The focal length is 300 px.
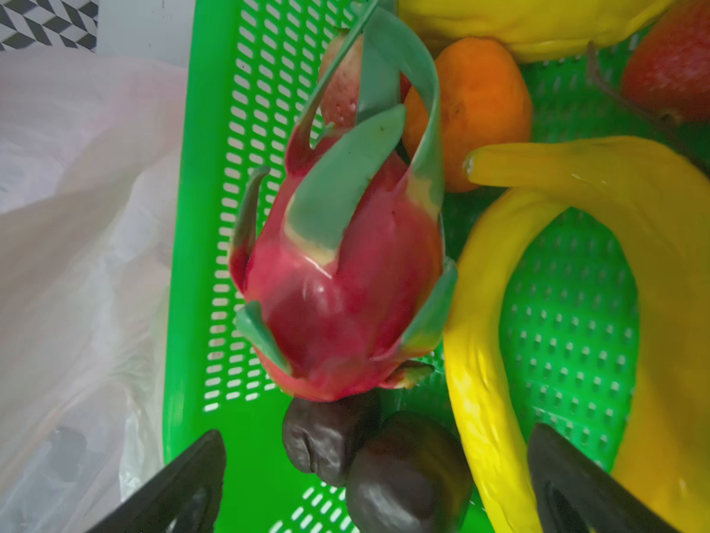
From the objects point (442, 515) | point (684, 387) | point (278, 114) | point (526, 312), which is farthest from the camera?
point (278, 114)

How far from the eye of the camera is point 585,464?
0.225ft

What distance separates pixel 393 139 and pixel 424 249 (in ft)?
0.134

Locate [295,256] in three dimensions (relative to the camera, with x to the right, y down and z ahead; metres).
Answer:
(-0.021, -0.003, 0.106)

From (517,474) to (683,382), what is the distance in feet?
0.229

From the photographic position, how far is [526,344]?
14.8 centimetres

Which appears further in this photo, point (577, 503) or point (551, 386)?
point (551, 386)

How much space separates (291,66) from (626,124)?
0.167 m

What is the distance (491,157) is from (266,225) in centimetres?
8.9

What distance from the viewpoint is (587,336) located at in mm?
135

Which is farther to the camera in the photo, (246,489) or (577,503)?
(246,489)

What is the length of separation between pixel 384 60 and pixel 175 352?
17.1 centimetres

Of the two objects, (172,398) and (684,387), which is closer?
(684,387)

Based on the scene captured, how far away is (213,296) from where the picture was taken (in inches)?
6.37

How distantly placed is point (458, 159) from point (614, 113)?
71 mm

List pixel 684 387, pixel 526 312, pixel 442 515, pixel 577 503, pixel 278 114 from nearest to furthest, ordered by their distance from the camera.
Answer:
pixel 577 503
pixel 684 387
pixel 442 515
pixel 526 312
pixel 278 114

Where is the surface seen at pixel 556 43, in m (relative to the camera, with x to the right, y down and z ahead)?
(0.084, -0.087, 0.126)

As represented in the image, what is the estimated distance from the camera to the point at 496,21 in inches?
4.98

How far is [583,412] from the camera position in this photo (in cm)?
13.5

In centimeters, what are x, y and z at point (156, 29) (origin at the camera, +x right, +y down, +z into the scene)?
(-26.1, -29.2, 41.3)

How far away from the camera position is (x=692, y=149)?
11.4cm

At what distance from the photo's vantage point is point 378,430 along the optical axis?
0.504 feet

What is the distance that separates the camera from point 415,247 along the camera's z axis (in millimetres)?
116
